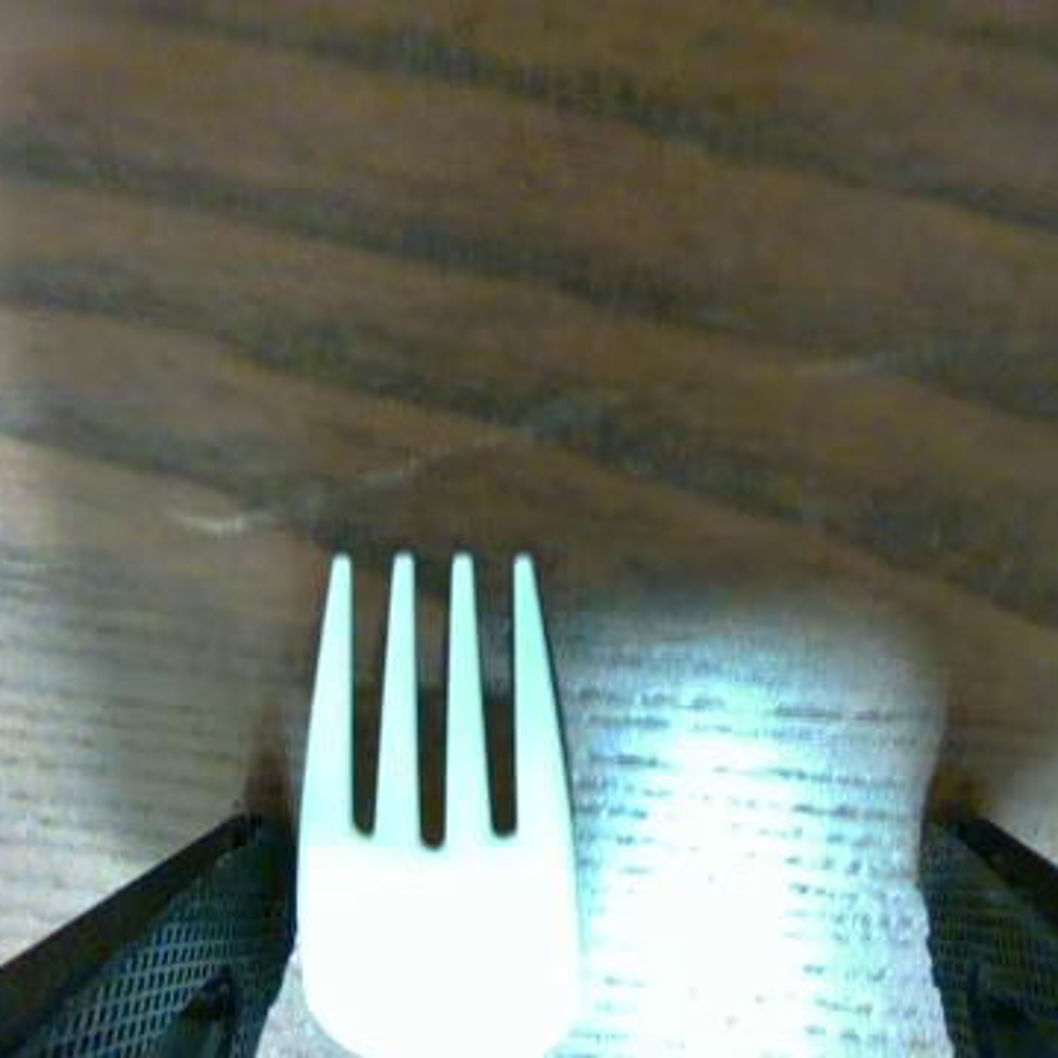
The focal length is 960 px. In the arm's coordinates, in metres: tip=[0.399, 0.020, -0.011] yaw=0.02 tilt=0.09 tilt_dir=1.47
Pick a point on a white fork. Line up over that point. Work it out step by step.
White fork: pixel (436, 927)
Going straight down, the gripper lands at: (589, 869)
Offset right in the image ~ -0.014 m
Offset up in the image ~ 0.003 m
Image right, in the arm's axes = (cos(yaw), sin(yaw)) = (cos(0.02), sin(0.02)) = (1.000, 0.020)
Image up, in the arm's axes = (-sin(yaw), cos(yaw)) = (-0.020, 1.000)
Move = offset right * image right + offset up * image up = -0.014 * (1.000, 0.020) + 0.003 * (-0.020, 1.000) = (-0.014, 0.003) m
New position = tip + move = (0.399, 0.020) + (-0.014, 0.003) = (0.385, 0.023) m
Length of the move = sqrt((-0.014)**2 + 0.003**2) = 0.014 m
Lined up to begin with (within 0.02 m)? 0.014 < 0.02, so yes
